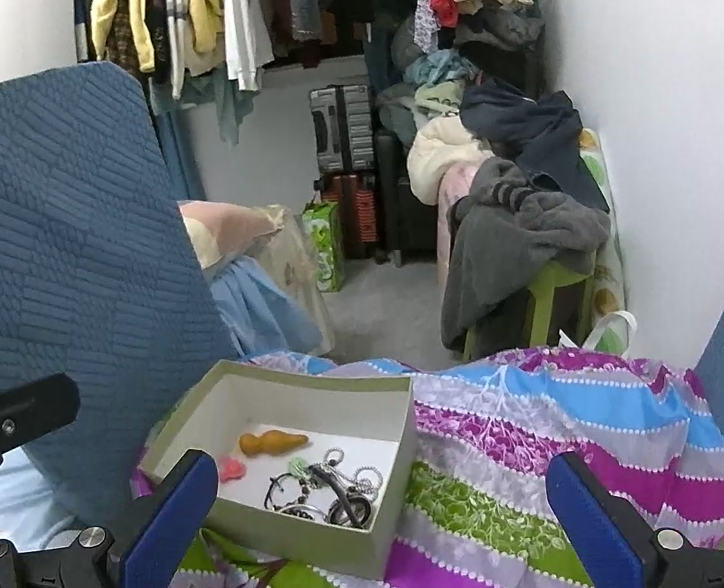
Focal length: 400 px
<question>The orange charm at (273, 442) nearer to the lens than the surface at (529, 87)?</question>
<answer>Yep.</answer>
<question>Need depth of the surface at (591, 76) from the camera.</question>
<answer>Maybe 36.4 inches.</answer>
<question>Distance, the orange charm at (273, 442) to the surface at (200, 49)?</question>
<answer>Looks like 57.8 inches.</answer>
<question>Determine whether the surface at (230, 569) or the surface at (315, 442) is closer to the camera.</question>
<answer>The surface at (230, 569), I think.</answer>
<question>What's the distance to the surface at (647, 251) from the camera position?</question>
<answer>Depth: 29.0 inches.</answer>
